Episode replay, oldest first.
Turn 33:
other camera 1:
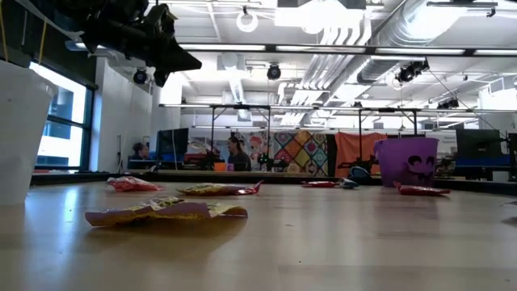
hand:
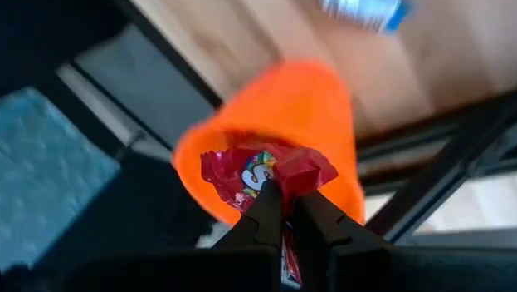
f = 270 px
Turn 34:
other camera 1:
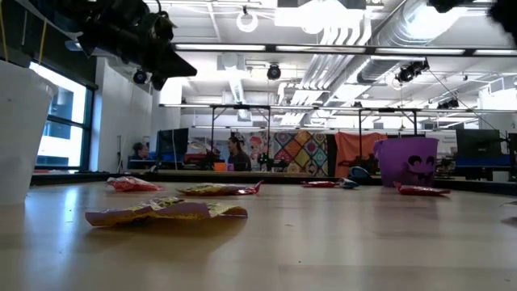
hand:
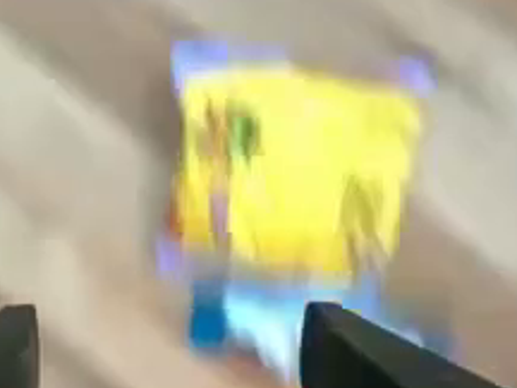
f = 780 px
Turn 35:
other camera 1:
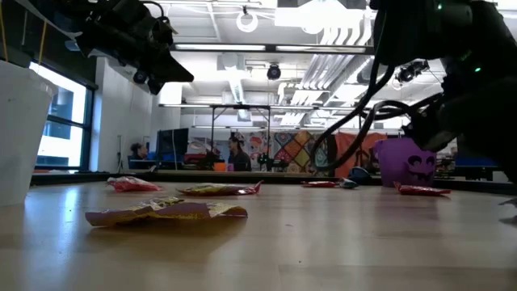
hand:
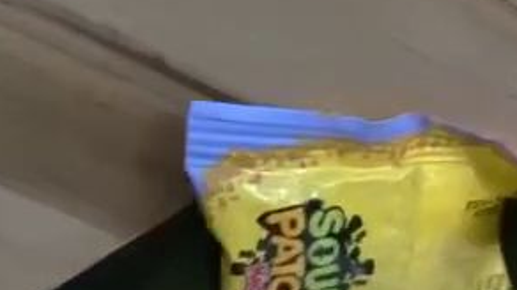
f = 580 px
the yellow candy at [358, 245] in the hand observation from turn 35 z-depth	0.095 metres.
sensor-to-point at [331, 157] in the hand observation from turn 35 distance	0.089 metres.
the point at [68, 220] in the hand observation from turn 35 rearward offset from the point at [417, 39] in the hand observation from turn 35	0.032 metres.
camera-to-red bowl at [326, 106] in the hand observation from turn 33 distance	0.201 metres.
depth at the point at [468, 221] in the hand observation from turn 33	0.306 metres.
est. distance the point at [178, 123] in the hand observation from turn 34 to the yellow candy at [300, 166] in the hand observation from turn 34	0.045 metres.
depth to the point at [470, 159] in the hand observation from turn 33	0.189 metres.
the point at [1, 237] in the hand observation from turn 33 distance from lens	1.496 metres.
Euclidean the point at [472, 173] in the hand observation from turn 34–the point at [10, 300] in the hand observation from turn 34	0.177 metres.
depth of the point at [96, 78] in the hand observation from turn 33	1.727 metres.
